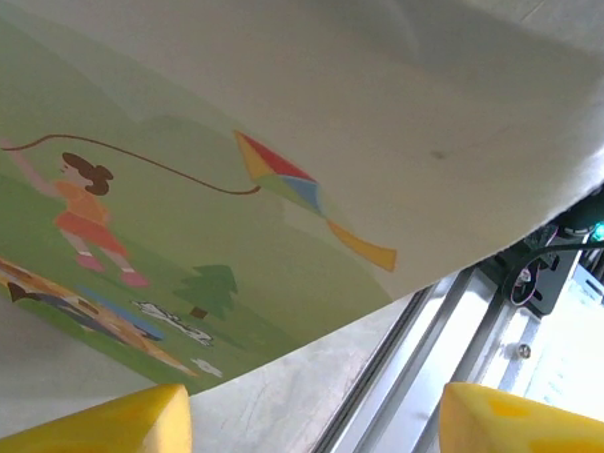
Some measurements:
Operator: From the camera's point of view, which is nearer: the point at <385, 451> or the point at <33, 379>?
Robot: the point at <33, 379>
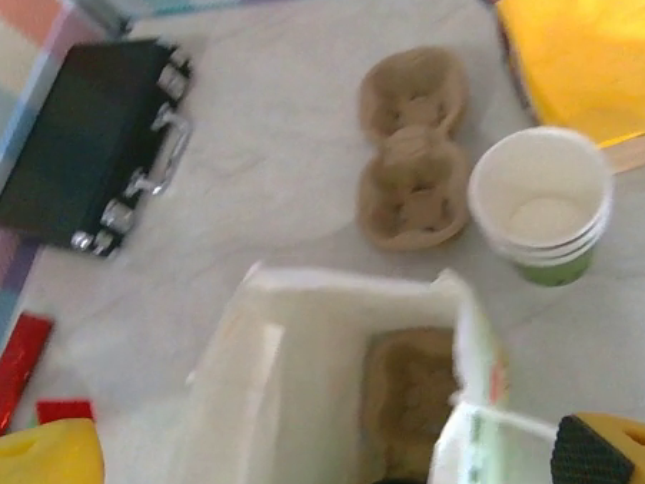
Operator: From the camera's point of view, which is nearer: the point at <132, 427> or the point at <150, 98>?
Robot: the point at <132, 427>
